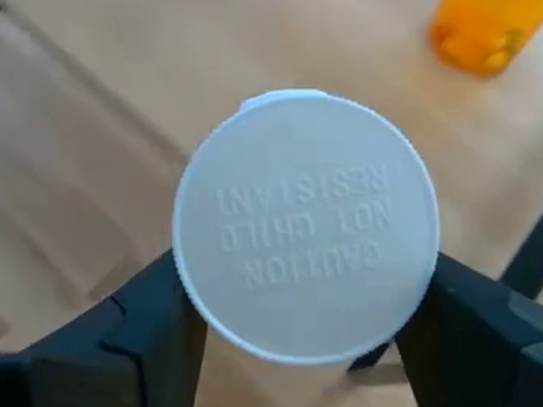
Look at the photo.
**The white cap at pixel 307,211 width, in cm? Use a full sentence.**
The estimated width of the white cap at pixel 307,211 is 4.4 centimeters.

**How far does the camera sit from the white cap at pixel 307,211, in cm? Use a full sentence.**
The distance between the lens and the white cap at pixel 307,211 is 7.9 centimeters.

